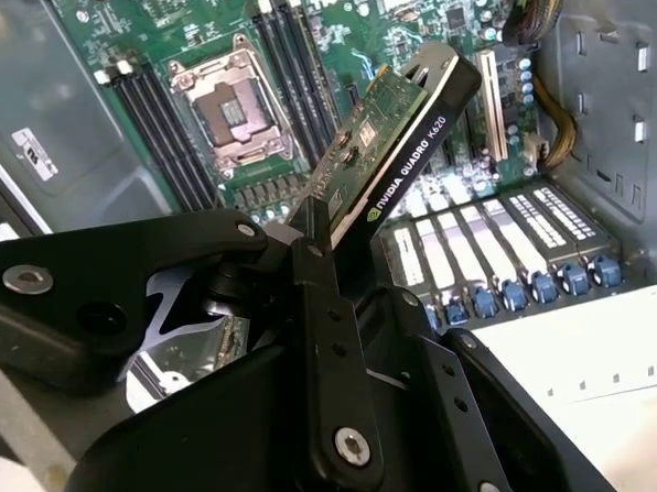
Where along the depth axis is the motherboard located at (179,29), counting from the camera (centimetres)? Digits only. 31.8
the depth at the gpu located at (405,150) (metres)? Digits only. 0.131
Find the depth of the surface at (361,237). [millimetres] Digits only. 142
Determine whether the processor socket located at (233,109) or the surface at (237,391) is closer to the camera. surface at (237,391)
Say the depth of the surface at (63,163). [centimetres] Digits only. 27.7
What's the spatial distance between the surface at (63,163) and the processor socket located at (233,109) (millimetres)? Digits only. 131
